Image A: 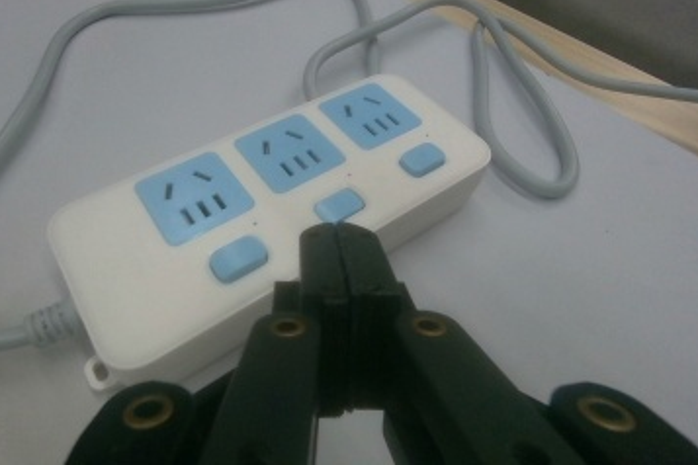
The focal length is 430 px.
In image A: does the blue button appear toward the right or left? left
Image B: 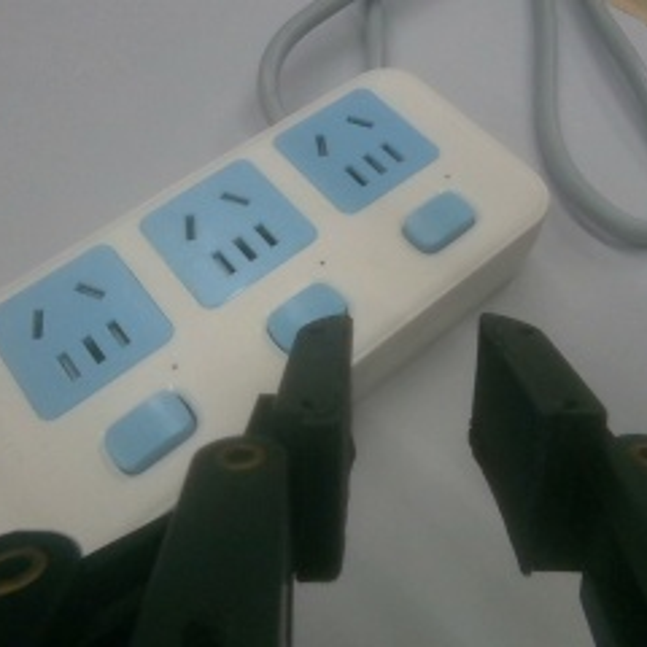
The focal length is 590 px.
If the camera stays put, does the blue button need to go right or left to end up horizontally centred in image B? right
